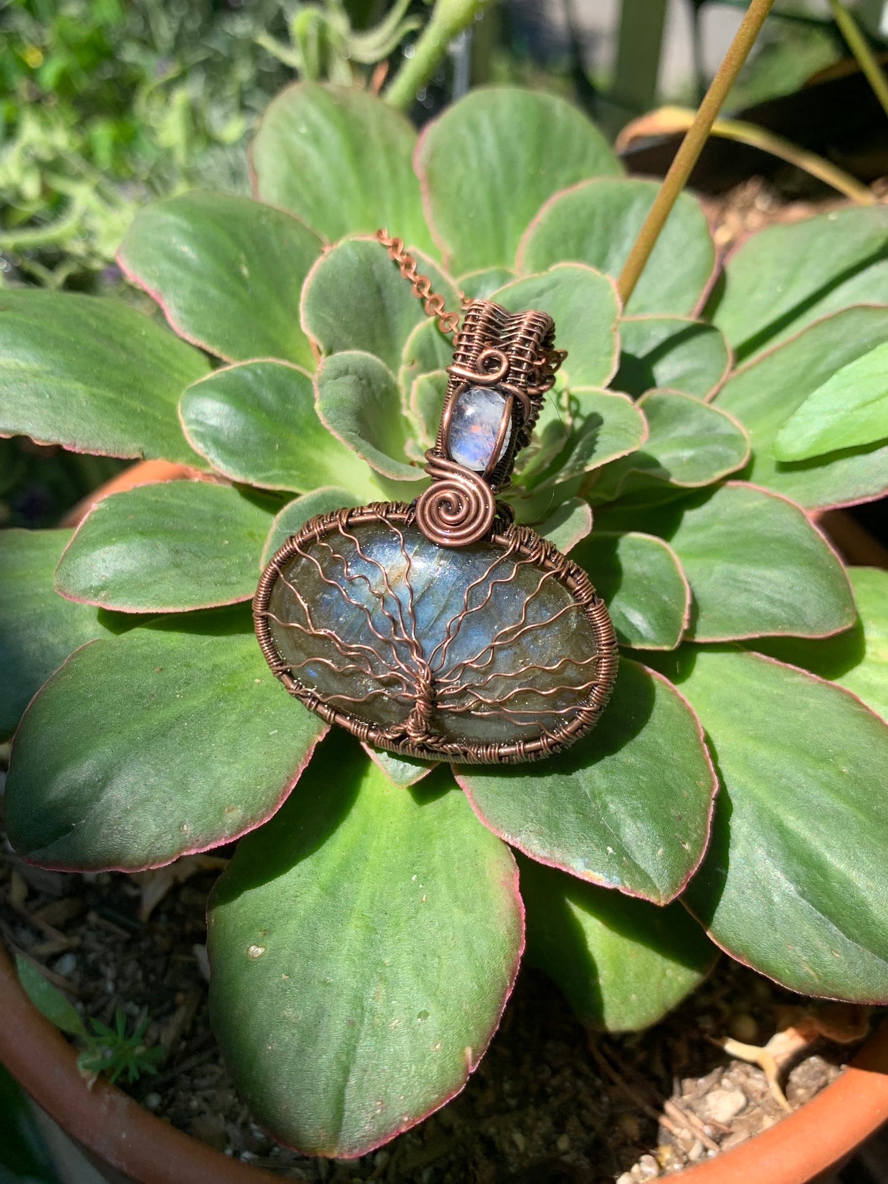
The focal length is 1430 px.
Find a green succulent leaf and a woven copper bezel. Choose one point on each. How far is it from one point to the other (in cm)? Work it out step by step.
Green succulent leaf: at (361, 955), depth ≈ 17.8 cm
Woven copper bezel: at (467, 747), depth ≈ 17.5 cm
Gap across the image ≈ 2.9 cm
Depth gap = 17.8 - 17.5 = 0.3 cm
Straight-line distance = √(gap across the image² + depth gap²) = √(2.9² + 0.3²) = 2.9 cm
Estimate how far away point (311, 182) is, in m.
0.231
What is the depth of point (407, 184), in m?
0.238
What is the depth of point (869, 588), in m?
0.210
